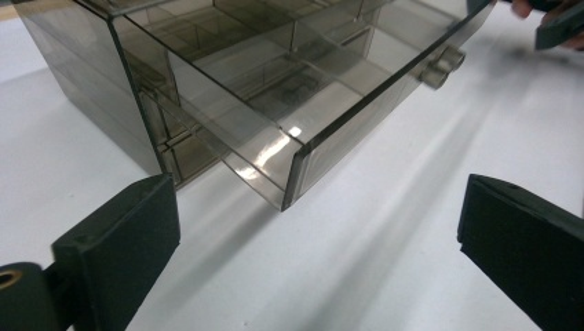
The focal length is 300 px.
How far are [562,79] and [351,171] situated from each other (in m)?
0.293

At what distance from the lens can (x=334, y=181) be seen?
203 mm

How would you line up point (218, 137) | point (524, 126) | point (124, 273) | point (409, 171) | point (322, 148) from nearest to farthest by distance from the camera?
point (124, 273), point (322, 148), point (218, 137), point (409, 171), point (524, 126)

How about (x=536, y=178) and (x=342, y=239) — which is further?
(x=536, y=178)

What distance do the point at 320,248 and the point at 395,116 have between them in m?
0.143

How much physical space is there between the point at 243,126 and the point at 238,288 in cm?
9.2

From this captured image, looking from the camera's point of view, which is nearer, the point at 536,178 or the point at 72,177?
the point at 72,177

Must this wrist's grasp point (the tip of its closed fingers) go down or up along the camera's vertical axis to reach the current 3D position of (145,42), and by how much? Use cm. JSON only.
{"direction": "up", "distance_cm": 5.8}

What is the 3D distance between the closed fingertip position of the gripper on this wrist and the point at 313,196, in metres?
0.081

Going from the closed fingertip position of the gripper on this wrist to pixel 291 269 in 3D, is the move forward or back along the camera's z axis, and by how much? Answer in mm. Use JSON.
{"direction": "forward", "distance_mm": 47}

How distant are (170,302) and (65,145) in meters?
0.138

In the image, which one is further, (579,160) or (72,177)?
(579,160)

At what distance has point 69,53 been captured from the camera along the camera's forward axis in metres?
0.164

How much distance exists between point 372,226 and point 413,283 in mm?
38

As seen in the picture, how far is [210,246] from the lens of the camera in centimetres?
16.6

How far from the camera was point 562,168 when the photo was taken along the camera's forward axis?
0.231 meters

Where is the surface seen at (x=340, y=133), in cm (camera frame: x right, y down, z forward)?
(1.6, -1.1, 9.9)

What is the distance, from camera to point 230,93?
9.9 centimetres

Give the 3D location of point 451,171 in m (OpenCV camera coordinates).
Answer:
(0.117, 0.004, 0.219)

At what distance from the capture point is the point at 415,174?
214 mm

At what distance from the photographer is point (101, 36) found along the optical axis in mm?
119

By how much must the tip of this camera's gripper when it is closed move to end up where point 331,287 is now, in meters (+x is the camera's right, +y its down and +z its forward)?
(0.011, 0.056, 0.043)

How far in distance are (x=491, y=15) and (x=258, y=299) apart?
19.58 inches

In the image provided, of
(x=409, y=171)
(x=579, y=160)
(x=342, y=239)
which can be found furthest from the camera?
(x=579, y=160)

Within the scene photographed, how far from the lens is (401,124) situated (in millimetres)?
249

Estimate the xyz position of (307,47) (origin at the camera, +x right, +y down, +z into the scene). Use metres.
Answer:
(0.011, -0.084, 0.212)

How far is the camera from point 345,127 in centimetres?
9.9
